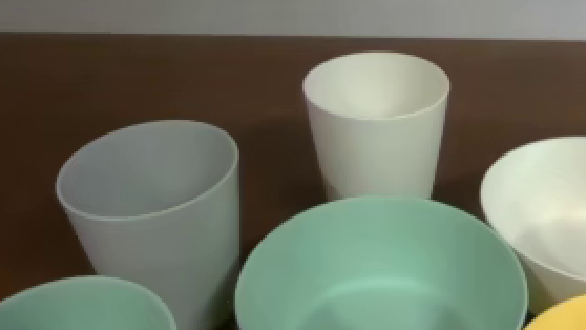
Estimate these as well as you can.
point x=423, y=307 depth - 12.7 inches
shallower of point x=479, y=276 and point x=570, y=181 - point x=479, y=276
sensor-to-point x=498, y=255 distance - 11.3 inches
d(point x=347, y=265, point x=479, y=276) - 2.6 inches
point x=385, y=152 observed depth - 13.0 inches
